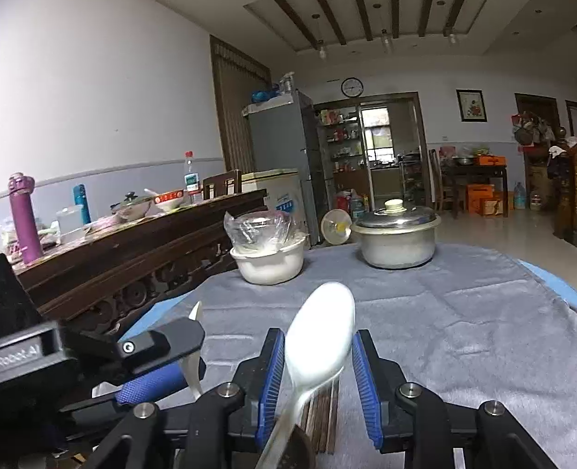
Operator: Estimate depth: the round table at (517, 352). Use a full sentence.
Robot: The range from the camera to the round table at (517, 352) is 24.2 cm.
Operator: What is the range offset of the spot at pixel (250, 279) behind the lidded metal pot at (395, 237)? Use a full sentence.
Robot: From the camera, the spot at pixel (250, 279) is more distant than the lidded metal pot at (395, 237) by 8.6 cm.
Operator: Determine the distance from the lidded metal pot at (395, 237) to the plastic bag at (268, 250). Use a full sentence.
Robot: Measured in 3D, the distance from the lidded metal pot at (395, 237) to the plastic bag at (268, 250) is 27.2 cm.
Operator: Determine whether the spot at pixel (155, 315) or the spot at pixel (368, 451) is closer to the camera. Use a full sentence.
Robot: In this photo, of the spot at pixel (155, 315) and the spot at pixel (368, 451), the one closer to the camera is the spot at pixel (368, 451).
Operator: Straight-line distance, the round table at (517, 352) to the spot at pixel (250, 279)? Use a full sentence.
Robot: As the crow flies, the round table at (517, 352) to the spot at pixel (250, 279) is 55.6 cm.
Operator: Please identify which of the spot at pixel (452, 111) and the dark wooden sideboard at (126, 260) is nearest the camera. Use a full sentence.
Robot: Of the spot at pixel (452, 111) and the dark wooden sideboard at (126, 260), the shallower in depth is the dark wooden sideboard at (126, 260).
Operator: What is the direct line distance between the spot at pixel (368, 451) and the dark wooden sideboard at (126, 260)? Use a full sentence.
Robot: The spot at pixel (368, 451) and the dark wooden sideboard at (126, 260) are 57.0 cm apart.
